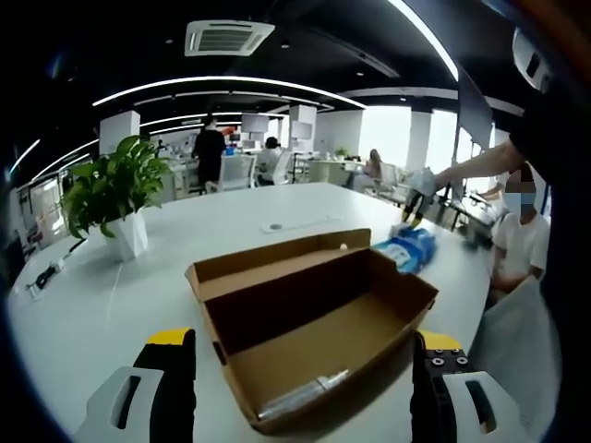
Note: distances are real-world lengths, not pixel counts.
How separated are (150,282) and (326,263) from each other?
0.382 meters

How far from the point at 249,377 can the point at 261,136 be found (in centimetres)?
356.6

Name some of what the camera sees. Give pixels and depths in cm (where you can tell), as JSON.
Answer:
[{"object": "open brown shoe box", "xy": [313, 314], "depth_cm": 31.4}, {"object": "potted plant", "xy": [115, 198]}]

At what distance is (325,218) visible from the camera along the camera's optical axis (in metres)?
0.720

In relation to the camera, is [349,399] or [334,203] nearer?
[349,399]

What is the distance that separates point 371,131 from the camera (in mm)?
4356

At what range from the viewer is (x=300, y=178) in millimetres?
4524

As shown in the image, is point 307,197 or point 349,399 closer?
point 349,399

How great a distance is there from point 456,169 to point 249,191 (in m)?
0.965

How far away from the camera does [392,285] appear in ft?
1.037

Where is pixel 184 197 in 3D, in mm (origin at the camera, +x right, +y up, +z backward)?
(-1952, 735, -2653)

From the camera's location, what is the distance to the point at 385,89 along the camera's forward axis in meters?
2.922

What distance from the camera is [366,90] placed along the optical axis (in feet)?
10.725

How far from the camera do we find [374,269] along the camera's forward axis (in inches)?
13.60

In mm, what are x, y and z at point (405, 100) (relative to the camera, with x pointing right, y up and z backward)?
(2378, 3389, -3267)

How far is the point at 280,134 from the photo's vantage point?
5.510 m

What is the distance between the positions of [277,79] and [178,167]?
298.6 centimetres

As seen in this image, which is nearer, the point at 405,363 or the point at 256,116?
the point at 405,363
